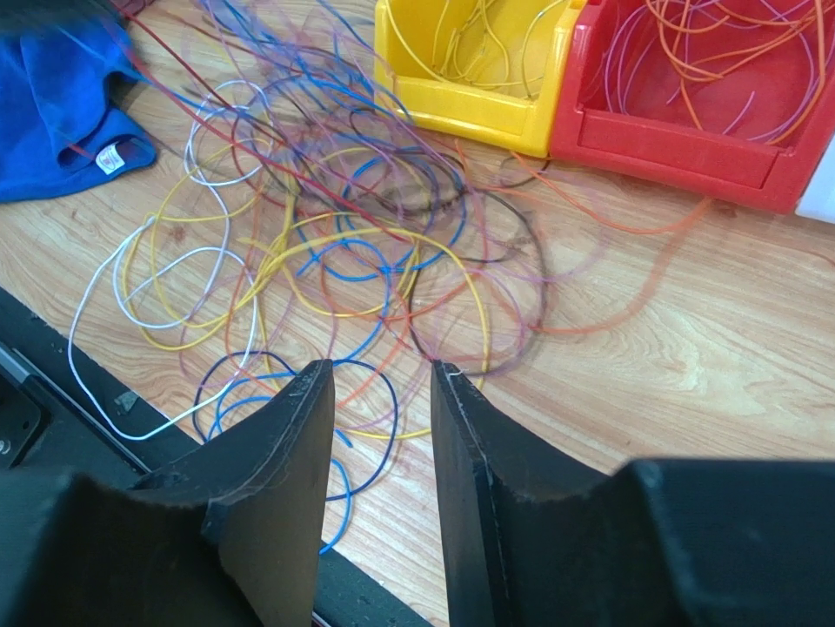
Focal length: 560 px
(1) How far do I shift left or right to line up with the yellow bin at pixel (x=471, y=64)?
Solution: 6.3 cm to the right
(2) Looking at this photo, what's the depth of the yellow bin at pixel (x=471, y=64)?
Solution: roughly 39.2 cm
